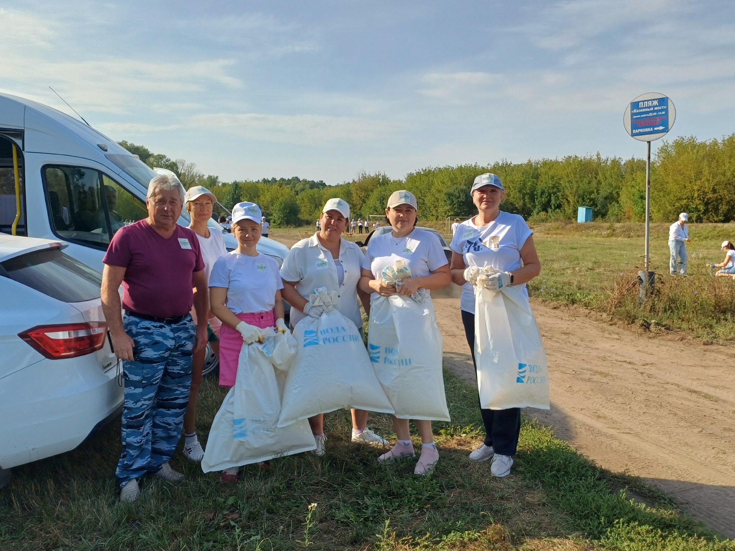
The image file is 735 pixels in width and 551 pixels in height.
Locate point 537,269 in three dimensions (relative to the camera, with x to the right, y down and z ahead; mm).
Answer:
(1108, -43, 3963)

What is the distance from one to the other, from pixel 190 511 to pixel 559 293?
9952 mm

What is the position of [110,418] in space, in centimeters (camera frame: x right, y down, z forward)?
(-155, 86, 359)

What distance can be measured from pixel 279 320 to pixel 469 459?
1.66 metres

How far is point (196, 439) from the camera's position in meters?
4.23

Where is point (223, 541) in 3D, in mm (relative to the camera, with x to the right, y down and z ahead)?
(-760, 1407, 3177)

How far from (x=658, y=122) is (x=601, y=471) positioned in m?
8.12

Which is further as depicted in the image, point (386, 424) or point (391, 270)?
point (386, 424)

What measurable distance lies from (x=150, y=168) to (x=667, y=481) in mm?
5670

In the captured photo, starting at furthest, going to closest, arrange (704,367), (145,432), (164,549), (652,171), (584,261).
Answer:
(652,171) > (584,261) > (704,367) > (145,432) > (164,549)

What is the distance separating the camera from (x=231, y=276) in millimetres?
3930

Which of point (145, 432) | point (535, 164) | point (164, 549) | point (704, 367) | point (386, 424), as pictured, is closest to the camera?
point (164, 549)

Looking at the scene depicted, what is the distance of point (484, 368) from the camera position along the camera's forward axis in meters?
3.97

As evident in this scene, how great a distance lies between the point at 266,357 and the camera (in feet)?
12.4

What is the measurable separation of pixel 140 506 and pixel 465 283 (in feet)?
8.15

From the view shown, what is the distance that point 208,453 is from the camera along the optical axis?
376 cm

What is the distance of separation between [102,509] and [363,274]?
2.14 metres

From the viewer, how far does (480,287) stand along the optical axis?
398 cm

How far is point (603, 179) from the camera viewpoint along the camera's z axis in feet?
170

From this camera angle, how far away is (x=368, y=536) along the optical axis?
3.26 meters

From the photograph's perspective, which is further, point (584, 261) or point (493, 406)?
point (584, 261)

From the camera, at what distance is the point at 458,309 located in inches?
485

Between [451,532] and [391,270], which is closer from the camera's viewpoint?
[451,532]
